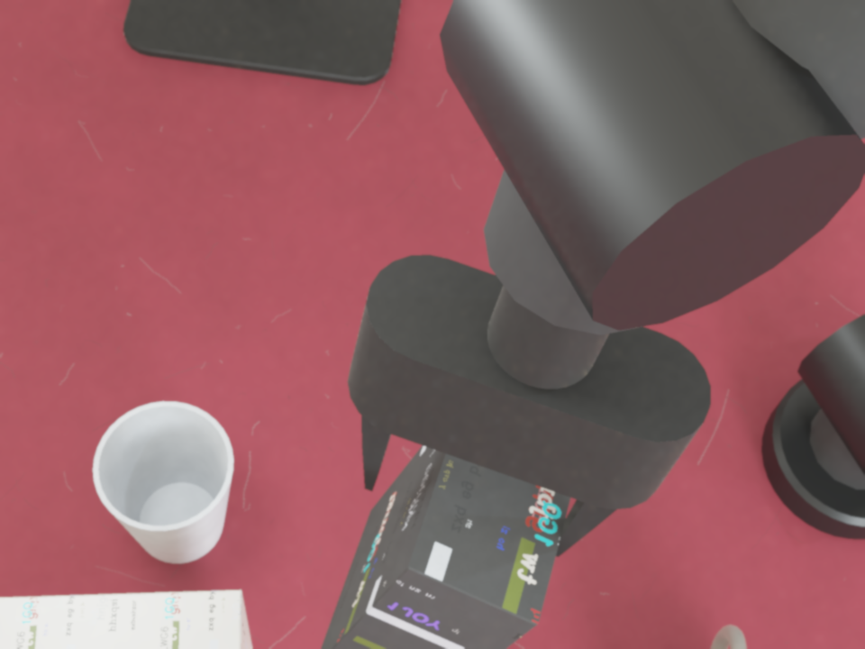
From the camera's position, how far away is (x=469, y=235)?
1.016 m

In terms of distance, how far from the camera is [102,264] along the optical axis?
981mm

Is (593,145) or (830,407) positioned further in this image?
(830,407)

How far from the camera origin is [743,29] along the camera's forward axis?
14.22 inches

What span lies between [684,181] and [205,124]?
0.754 m

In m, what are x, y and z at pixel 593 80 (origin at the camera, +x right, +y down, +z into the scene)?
(0.044, -0.066, 0.359)

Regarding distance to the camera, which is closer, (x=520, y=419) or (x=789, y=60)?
(x=789, y=60)

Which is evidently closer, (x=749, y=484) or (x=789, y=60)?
(x=789, y=60)

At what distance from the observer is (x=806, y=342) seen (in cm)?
99.5

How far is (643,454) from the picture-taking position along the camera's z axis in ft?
1.634

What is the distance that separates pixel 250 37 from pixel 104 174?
16.9 cm

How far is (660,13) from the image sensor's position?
1.178 feet

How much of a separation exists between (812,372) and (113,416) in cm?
47.6

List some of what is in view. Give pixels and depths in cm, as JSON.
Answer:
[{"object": "cup", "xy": [167, 479], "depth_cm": 89.5}]

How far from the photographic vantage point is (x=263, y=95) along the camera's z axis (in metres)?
1.063

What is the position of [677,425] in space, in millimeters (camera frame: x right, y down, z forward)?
(92, 38, 496)

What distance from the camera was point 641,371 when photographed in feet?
1.663

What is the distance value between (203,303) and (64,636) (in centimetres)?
35.1
